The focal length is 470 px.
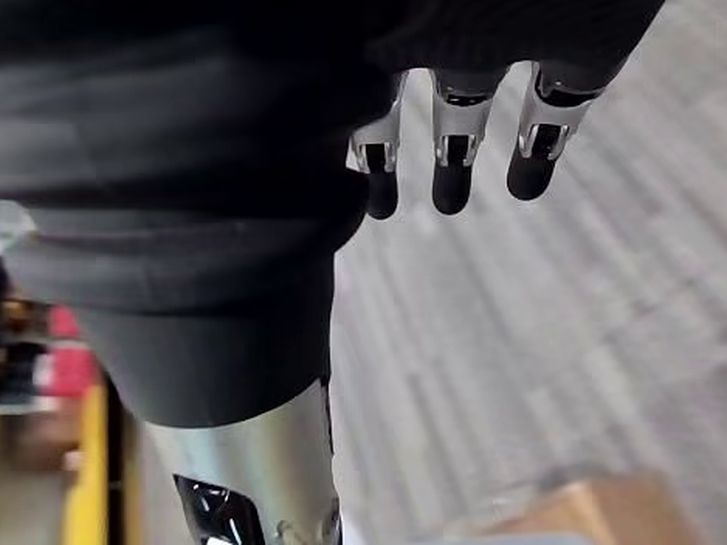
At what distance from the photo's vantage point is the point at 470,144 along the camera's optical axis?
167mm

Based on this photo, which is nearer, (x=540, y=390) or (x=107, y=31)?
(x=107, y=31)

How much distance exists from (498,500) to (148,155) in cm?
72.3

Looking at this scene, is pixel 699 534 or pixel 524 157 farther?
pixel 699 534

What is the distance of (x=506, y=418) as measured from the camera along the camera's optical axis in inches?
26.34

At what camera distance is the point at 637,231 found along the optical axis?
1.941ft

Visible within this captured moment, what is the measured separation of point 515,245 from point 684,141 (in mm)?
246

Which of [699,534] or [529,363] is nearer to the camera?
[699,534]

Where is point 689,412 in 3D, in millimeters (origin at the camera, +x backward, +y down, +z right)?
(-506, 158, 368)

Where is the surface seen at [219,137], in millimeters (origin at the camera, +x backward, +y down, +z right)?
(-49, -13, -14)

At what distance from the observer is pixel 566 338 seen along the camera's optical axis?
62.9cm

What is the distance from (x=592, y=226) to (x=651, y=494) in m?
0.344

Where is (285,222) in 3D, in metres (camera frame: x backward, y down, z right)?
(-0.057, -0.006, -0.009)

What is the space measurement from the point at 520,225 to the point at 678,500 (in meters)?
0.417

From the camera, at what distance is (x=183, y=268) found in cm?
5.4

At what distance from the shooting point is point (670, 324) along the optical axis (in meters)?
0.541

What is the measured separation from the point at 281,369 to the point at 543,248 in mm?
684

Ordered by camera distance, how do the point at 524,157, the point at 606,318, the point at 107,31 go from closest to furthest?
1. the point at 107,31
2. the point at 524,157
3. the point at 606,318

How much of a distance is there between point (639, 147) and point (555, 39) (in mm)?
651

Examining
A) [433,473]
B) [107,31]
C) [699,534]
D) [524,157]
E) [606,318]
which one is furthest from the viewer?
[433,473]

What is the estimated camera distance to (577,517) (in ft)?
1.597

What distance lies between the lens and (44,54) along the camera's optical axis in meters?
0.043

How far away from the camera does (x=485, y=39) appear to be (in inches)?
2.65
